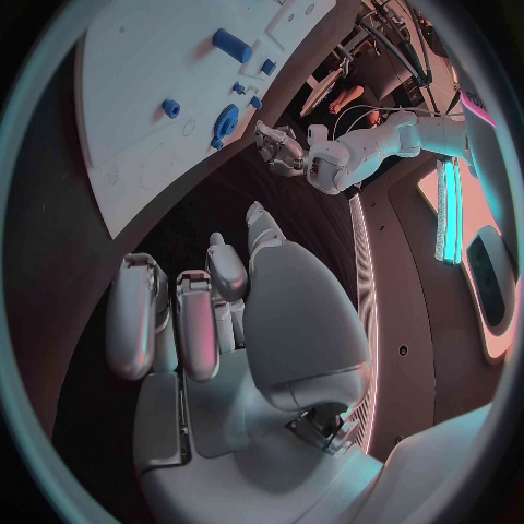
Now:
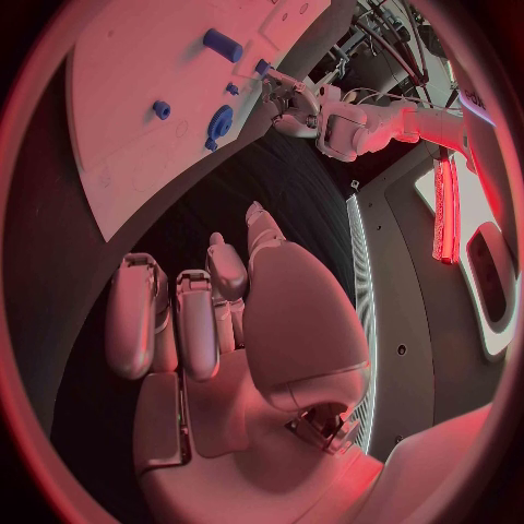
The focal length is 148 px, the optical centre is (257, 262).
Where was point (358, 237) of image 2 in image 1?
[361, 236]
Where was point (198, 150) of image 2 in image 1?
[204, 148]
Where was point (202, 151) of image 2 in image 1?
[208, 149]
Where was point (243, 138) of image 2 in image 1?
[248, 137]
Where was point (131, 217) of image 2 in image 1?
[137, 215]
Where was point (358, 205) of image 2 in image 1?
[361, 205]
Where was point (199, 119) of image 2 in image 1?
[206, 118]
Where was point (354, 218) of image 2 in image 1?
[357, 218]
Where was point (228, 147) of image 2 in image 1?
[233, 146]
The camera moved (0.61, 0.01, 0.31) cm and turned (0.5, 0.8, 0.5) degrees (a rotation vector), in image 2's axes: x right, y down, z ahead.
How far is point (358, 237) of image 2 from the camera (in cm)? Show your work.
Same point in image 1: (361, 236)
Lens distortion: too large to triangulate
Estimated depth ~ 200.0 cm
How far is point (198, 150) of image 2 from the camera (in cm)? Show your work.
Same point in image 1: (204, 148)
Lens distortion: too large to triangulate
Estimated depth ~ 24.0 cm
